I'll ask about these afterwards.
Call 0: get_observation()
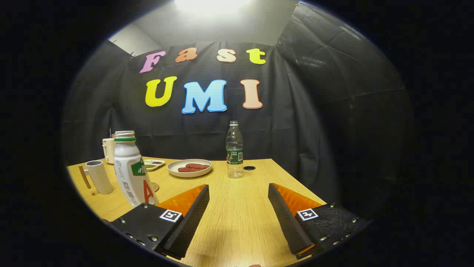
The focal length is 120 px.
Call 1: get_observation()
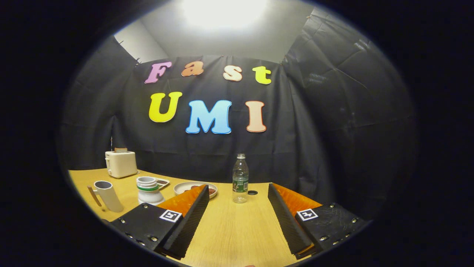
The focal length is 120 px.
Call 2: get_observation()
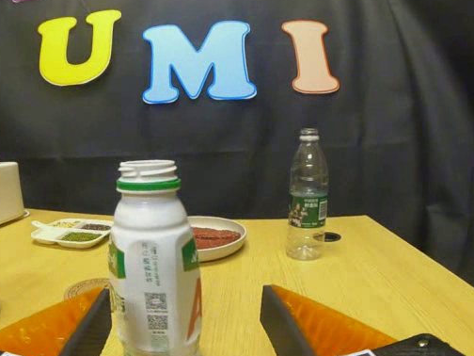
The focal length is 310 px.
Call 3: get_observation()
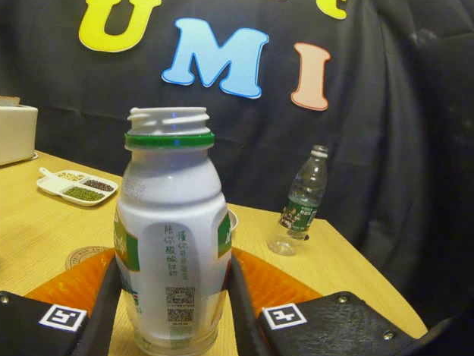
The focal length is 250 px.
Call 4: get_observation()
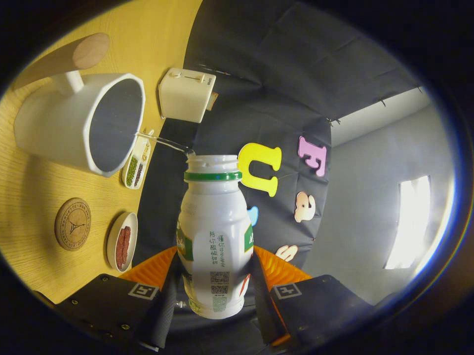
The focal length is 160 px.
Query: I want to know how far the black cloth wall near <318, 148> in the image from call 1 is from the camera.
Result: Approximately 65.2 cm.
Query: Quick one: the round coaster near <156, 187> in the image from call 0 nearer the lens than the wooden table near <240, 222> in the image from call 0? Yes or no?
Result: no
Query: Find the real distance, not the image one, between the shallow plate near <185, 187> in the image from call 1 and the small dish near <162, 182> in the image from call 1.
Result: approx 14.0 cm
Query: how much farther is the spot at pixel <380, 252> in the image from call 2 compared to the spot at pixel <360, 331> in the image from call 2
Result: By about 36.3 cm.
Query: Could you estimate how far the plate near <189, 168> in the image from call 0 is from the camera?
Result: Close to 45.5 cm.
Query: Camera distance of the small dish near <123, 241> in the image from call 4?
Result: About 32.4 cm.
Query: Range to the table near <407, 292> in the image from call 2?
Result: Maybe 31.0 cm.
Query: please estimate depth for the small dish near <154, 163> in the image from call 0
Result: Depth: 48.7 cm.
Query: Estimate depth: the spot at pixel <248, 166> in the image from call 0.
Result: About 53.9 cm from the camera.
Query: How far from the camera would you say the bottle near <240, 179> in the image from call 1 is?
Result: It's about 40.2 cm away.
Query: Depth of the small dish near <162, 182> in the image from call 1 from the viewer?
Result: Estimated at 49.3 cm.
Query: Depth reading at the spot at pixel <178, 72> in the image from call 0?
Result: The camera is 81.3 cm from the spot at pixel <178, 72> in the image from call 0.
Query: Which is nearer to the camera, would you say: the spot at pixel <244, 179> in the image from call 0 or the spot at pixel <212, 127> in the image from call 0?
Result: The spot at pixel <244, 179> in the image from call 0 sits closer.
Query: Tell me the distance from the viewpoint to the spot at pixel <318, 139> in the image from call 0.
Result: It's roughly 61.7 cm from the lens.
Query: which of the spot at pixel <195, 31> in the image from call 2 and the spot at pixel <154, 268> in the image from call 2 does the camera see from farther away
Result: The spot at pixel <195, 31> in the image from call 2, I'd say.
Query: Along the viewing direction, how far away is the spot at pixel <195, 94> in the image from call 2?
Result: 88.6 cm or so.
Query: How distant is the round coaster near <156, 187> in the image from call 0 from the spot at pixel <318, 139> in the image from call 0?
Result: Close to 81.8 cm.
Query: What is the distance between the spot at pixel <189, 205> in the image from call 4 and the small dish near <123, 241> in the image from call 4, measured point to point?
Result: It comes to 39.7 cm.
